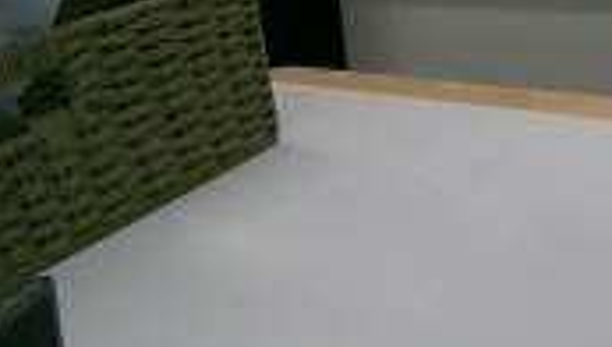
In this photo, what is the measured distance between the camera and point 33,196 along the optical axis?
42.3 cm

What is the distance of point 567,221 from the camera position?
38.2 cm

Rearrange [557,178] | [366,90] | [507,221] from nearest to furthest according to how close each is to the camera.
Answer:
[507,221]
[557,178]
[366,90]

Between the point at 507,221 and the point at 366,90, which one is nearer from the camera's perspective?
the point at 507,221

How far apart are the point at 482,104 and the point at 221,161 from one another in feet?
0.659

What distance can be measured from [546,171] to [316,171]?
0.474ft

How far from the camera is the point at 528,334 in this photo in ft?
0.999

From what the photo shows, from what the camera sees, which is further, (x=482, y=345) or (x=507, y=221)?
(x=507, y=221)

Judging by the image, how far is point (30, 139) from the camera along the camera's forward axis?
0.419 metres

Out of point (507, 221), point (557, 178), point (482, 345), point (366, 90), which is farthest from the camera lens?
point (366, 90)

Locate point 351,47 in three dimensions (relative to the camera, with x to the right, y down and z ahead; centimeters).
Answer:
(12.1, -31.1, 197.0)

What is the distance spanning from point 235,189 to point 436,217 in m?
0.140

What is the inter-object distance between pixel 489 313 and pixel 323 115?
0.983ft

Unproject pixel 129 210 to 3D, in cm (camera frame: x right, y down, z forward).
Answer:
(-10.4, 2.3, 46.8)

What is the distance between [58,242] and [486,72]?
1.452 metres

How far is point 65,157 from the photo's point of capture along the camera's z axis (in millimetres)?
436

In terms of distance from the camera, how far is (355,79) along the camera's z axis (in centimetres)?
73.0

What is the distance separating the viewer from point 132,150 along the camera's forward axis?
18.36 inches

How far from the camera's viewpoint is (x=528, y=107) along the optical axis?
1.813ft

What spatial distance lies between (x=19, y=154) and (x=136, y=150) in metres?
0.071

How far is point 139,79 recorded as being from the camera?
1.523 ft

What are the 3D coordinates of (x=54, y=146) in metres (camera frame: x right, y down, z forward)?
(-0.134, -0.013, 0.430)
